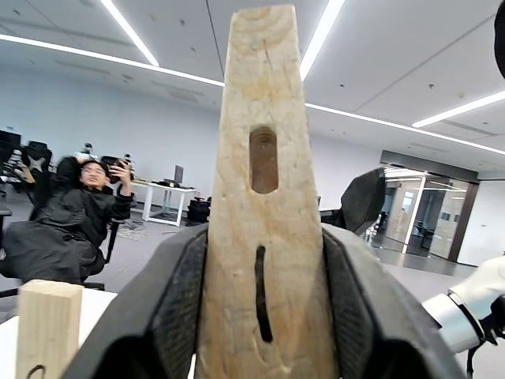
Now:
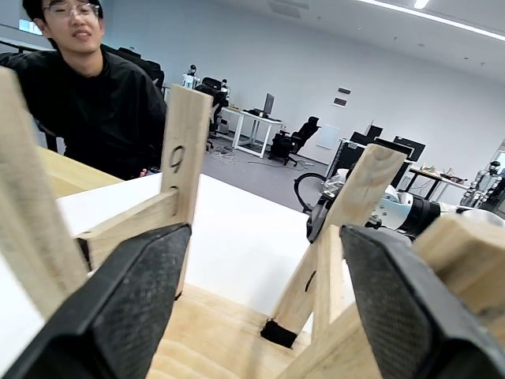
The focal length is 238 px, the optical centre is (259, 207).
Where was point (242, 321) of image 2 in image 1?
out of view
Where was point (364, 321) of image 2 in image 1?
on the gripper
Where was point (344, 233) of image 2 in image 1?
on the gripper
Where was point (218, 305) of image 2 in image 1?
out of view
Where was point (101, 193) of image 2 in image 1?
out of view
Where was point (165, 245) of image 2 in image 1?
on the gripper
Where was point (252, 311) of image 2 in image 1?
out of view
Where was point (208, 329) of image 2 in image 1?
out of view
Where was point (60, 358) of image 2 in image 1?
on the gripper
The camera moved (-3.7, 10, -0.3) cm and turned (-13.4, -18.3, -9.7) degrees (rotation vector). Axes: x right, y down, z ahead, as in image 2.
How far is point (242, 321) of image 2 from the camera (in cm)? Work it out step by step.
Match in image 1: out of view, so can't triangulate
Depth by eye: about 28.2 cm
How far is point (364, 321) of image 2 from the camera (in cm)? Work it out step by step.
Match in image 1: it moves with the camera, so can't triangulate
Depth by eye: about 7.4 cm
